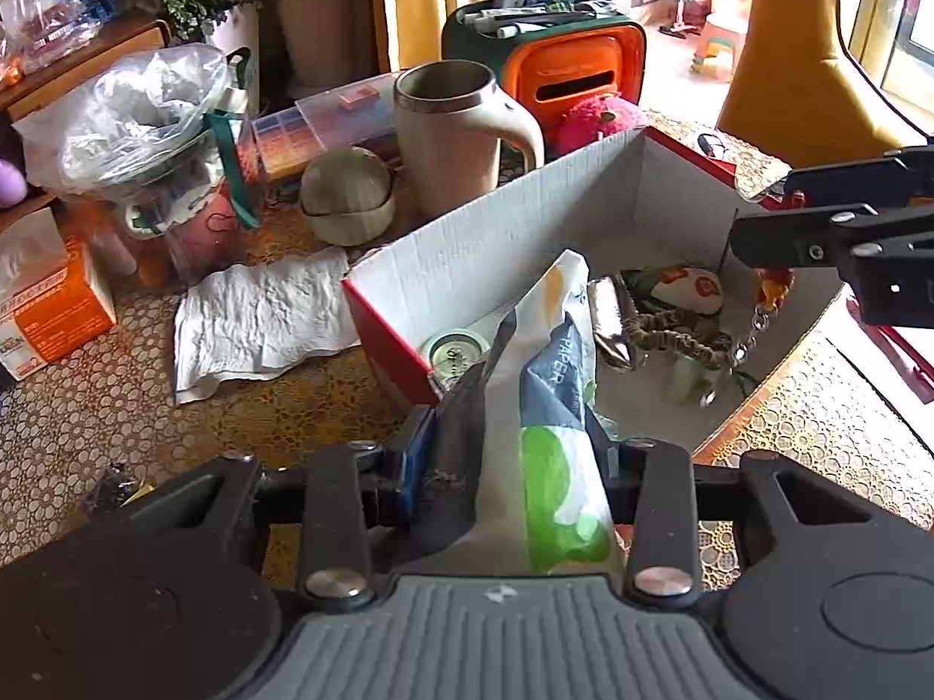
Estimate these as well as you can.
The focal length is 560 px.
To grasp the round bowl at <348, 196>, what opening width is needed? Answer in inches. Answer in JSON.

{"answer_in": 3.3}

